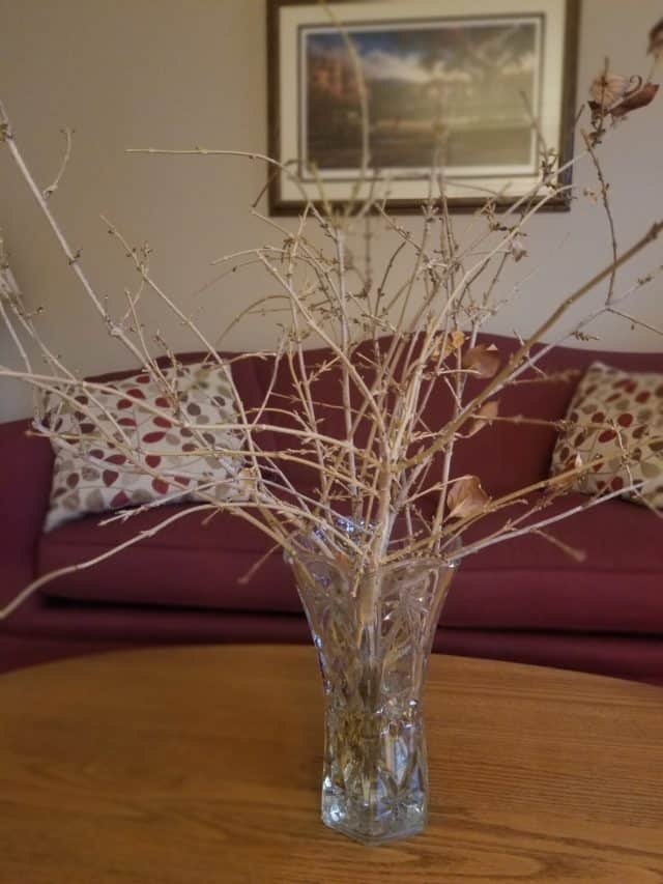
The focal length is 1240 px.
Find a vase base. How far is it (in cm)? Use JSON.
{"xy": [373, 825], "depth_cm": 112.9}
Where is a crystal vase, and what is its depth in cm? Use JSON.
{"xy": [373, 685], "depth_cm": 111.3}
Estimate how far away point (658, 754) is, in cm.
123.4
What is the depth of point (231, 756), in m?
1.245
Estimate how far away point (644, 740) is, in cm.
125.6
